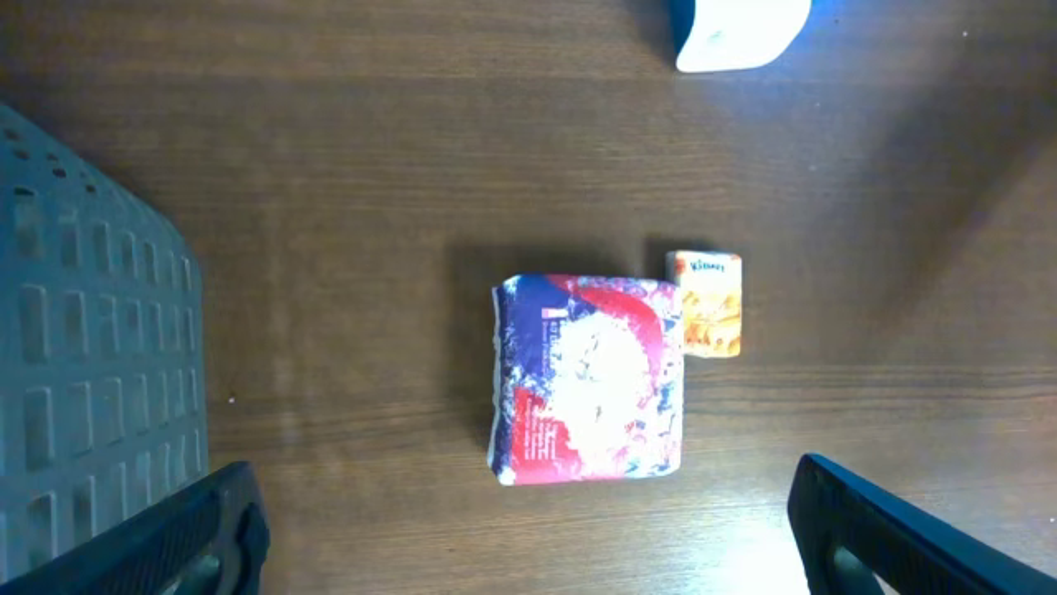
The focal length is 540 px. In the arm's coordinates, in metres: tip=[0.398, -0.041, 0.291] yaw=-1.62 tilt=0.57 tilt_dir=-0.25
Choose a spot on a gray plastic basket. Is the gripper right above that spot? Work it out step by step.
Gray plastic basket: pixel (101, 280)
Where the gripper would land: (476, 387)
Offset right in the picture ≈ -0.176 m
Offset up in the picture ≈ 0.056 m
Picture right, in the arm's axes = (cos(yaw), sin(yaw)) = (cos(-1.62), sin(-1.62)) = (-0.049, -0.999)
Picture up, in the arm's axes = (-sin(yaw), cos(yaw)) = (0.999, -0.049)
Move = offset right × picture right + offset up × picture up = -0.176 × (-0.049, -0.999) + 0.056 × (0.999, -0.049) = (0.065, 0.173) m
New position = tip + move = (0.398, -0.041) + (0.065, 0.173) = (0.463, 0.132) m
Length of the move = √(0.065² + 0.173²) = 0.185 m
Lined up (within 0.02 m)? 0.185 ≥ 0.02, so no
